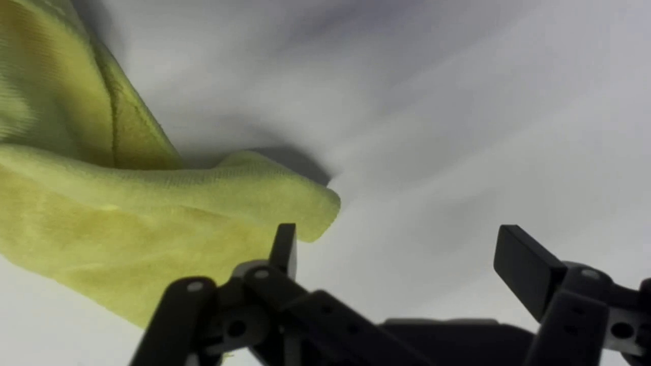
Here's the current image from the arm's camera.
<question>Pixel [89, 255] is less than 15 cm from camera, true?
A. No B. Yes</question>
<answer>A.</answer>
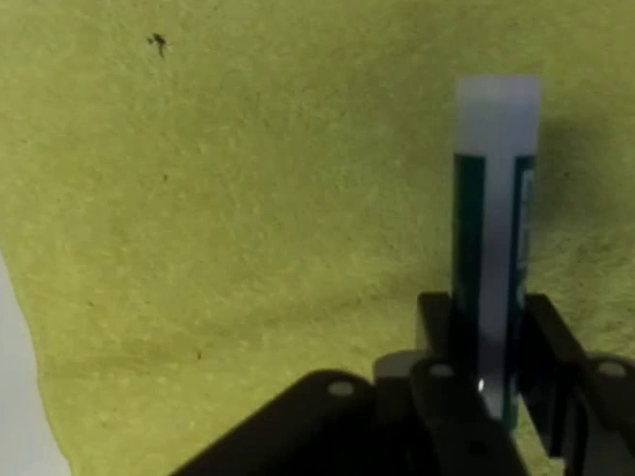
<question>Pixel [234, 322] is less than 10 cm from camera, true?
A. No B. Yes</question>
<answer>A.</answer>
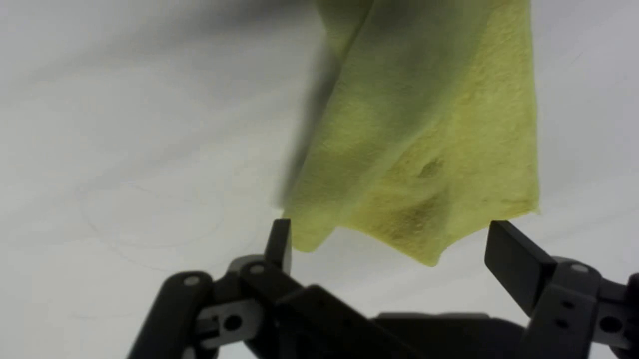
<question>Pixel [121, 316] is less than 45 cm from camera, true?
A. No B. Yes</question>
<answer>B.</answer>
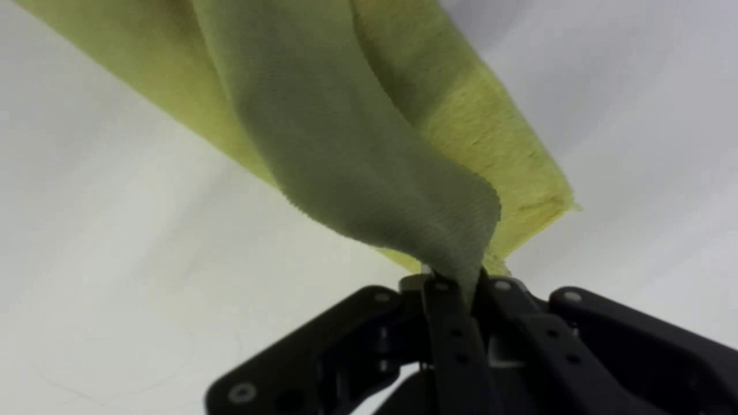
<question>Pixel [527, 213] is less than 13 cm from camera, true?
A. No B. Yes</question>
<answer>A.</answer>
